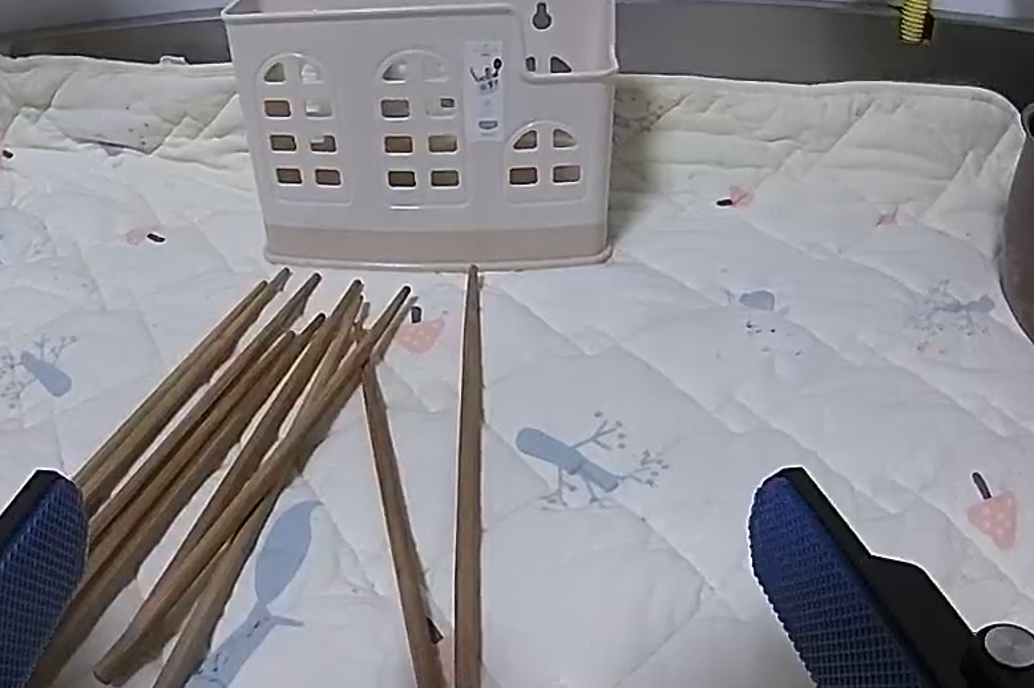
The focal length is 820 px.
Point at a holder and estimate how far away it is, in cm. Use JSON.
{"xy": [427, 124], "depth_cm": 39.4}
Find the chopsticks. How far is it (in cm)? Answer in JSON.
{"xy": [269, 476], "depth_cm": 30.3}
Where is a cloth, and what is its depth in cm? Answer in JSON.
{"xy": [812, 383], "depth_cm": 32.7}
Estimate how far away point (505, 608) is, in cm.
24.9
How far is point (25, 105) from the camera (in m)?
0.54
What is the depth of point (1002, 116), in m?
0.44
